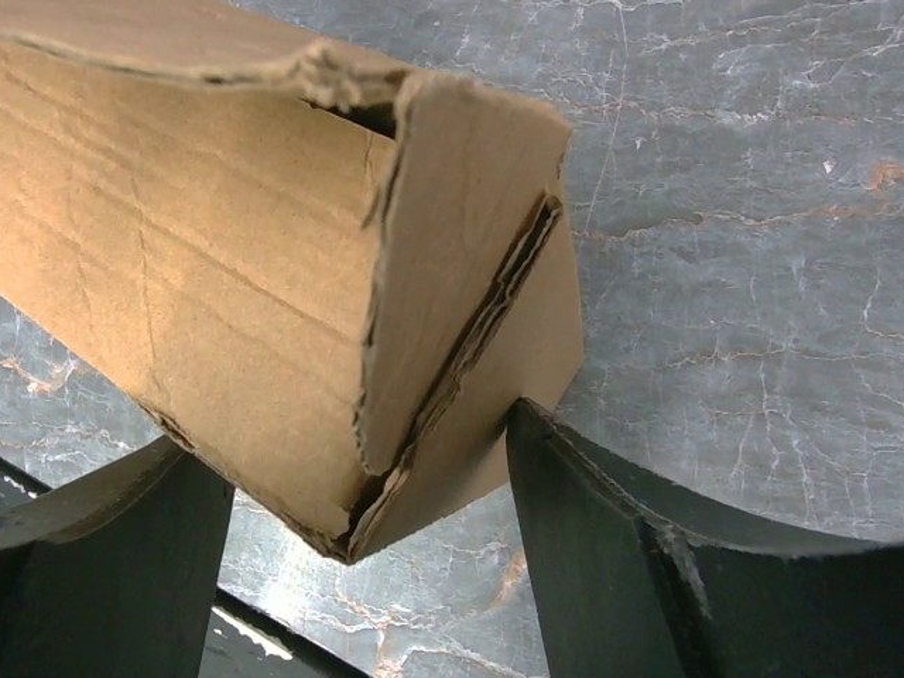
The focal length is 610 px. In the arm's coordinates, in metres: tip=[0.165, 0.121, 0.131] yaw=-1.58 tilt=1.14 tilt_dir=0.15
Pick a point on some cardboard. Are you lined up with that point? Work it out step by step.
Cardboard: at (254, 204)
Going straight down, the gripper lands at: (371, 409)
Error right in the picture ≈ 0.002 m
Error up in the picture ≈ 0.026 m
Picture right, in the arm's axes = (cos(yaw), sin(yaw)) = (cos(-1.58), sin(-1.58)) = (-0.009, -1.000)
Picture up, in the arm's axes = (-sin(yaw), cos(yaw)) = (1.000, -0.009)
Move = error right × picture right + error up × picture up = 0.002 × (-0.009, -1.000) + 0.026 × (1.000, -0.009) = (0.026, -0.002) m
New position = tip + move = (0.165, 0.121) + (0.026, -0.002) = (0.191, 0.119) m
Distance to move = √(0.026² + (-0.002)²) = 0.026 m
Lined up (within 0.02 m)? 0.026 ≥ 0.02, so no
